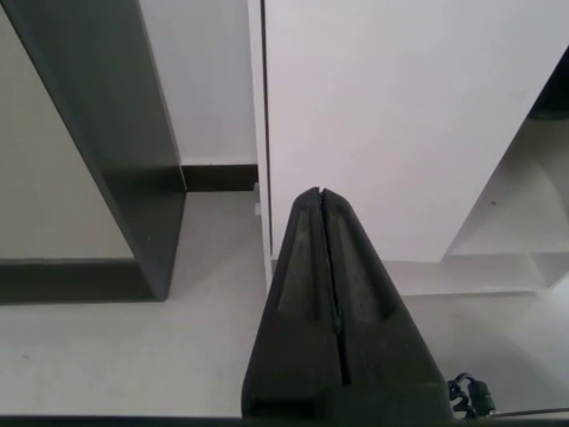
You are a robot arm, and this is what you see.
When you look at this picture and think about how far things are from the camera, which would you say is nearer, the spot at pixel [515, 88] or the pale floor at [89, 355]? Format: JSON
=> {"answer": "spot at pixel [515, 88]"}
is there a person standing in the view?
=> no, there's nobody in view.
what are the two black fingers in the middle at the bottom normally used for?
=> gripping and picking things up
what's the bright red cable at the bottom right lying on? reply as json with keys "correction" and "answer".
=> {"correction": "the cable at the bottom right is black, not bright red", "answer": "it looks like it's on the pale floor"}
